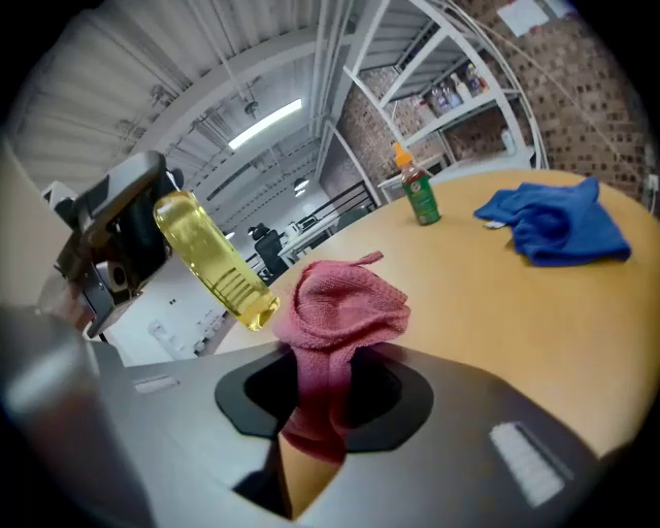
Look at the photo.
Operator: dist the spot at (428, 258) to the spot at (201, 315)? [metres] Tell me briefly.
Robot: The segment joining the spot at (428, 258) and the spot at (201, 315) has a length of 5.276m.
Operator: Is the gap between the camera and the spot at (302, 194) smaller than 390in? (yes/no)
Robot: Yes
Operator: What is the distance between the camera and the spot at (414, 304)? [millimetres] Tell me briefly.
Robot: The spot at (414, 304) has a depth from the camera of 159mm.
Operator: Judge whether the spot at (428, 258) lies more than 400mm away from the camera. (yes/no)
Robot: No
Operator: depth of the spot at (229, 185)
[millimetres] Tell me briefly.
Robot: The depth of the spot at (229, 185) is 3082mm.
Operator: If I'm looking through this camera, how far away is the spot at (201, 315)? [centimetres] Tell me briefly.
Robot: In this image, the depth of the spot at (201, 315) is roughly 358.0cm.
